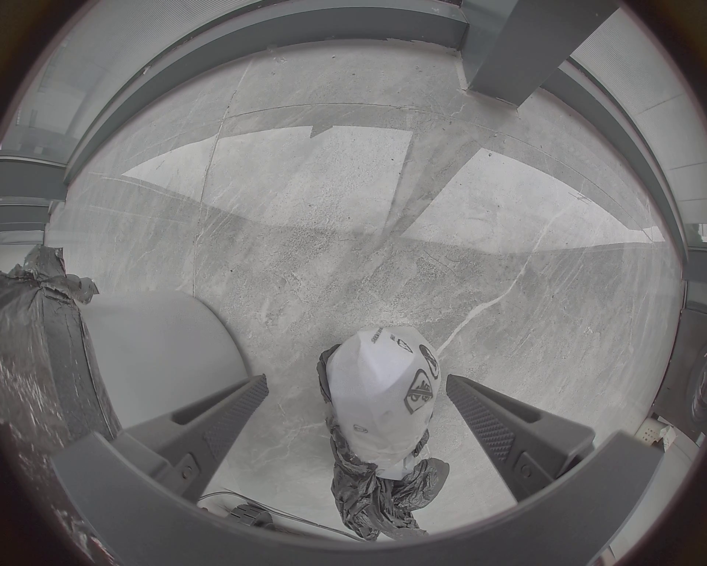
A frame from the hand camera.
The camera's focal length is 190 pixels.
[request] Which is nearer in depth, point (350, 195) or point (241, 202)?
[reply] point (350, 195)
[request] Let me check the distance from point (241, 202) to point (275, 320). Use mm. No need to be exact. Number only.
[reply] 201
[request] If I'm looking through this camera, how far away is point (256, 198) in mm? No need to be exact. Number only.
[reply] 258
